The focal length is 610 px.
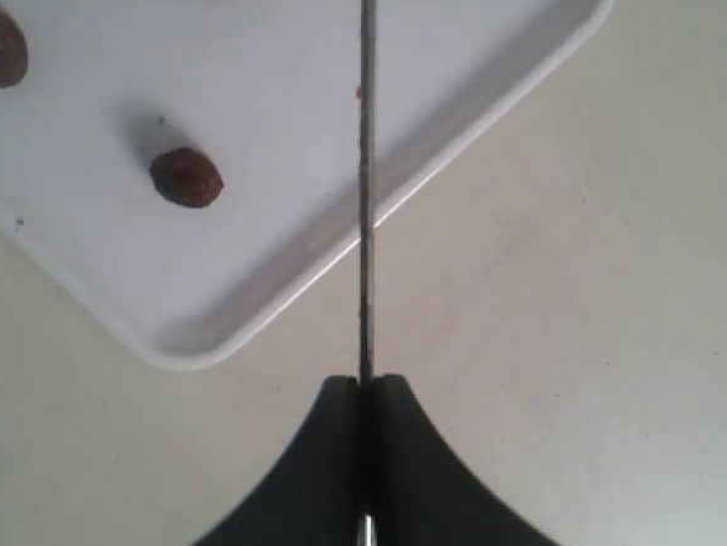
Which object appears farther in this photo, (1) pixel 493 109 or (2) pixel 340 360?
(2) pixel 340 360

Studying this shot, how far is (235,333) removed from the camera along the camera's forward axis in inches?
10.37

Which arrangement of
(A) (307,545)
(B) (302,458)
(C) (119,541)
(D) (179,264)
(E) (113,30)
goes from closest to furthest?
(A) (307,545), (B) (302,458), (E) (113,30), (D) (179,264), (C) (119,541)

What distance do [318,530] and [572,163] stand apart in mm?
229

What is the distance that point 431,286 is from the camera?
27.2cm

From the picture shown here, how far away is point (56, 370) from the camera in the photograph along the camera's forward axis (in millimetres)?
267

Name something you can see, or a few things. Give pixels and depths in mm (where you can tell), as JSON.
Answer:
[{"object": "tray", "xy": [460, 52], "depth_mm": 249}, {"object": "skewer", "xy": [367, 164]}]

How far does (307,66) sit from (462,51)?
0.209 ft

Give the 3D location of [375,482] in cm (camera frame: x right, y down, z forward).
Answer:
(0.2, 3.5, 10.4)

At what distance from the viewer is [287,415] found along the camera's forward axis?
0.28 meters

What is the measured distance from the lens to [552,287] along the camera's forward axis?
0.28 m

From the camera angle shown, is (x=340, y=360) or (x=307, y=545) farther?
(x=340, y=360)

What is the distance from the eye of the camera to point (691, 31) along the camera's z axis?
0.25 m

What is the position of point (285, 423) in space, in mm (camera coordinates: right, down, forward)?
(-35, 69, 283)

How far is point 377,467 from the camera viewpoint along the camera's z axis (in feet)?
0.32

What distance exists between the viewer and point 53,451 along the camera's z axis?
0.905 feet

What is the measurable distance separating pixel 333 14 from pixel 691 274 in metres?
0.20

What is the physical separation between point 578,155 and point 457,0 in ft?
0.27
